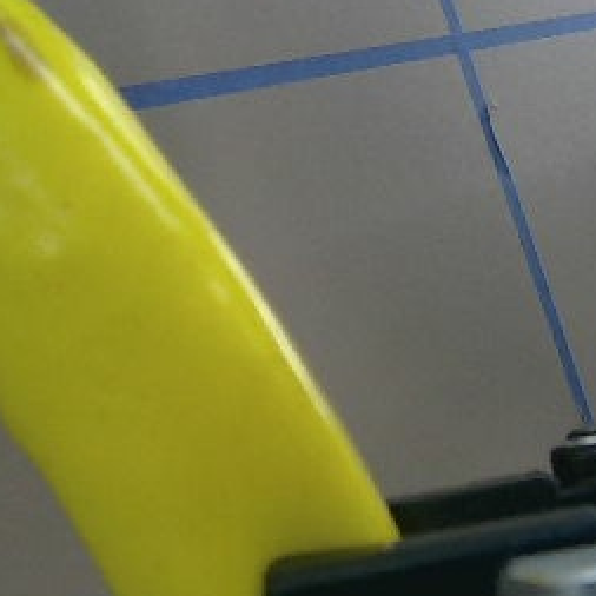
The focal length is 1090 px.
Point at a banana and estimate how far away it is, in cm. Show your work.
Pixel: (17, 196)
Edge pixels: (37, 465), (279, 328)
Size in the image = sqrt((279 - 37)^2 + (465 - 328)^2) = 278 px
Physical size ≈ 3.2 cm
Distance = focal length * physical size / size in the image = 1090 * 3.2 / 278 = 12.5 cm
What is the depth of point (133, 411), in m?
0.122
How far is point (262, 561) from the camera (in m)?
0.123
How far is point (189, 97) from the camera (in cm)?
45.8
